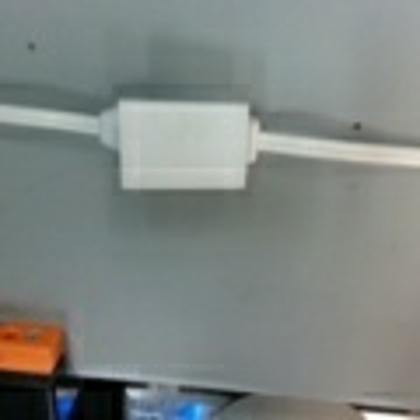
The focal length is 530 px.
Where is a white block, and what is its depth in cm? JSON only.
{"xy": [162, 145], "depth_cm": 18.2}
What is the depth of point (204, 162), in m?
0.183
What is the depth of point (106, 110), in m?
0.199
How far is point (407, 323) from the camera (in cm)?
23.4
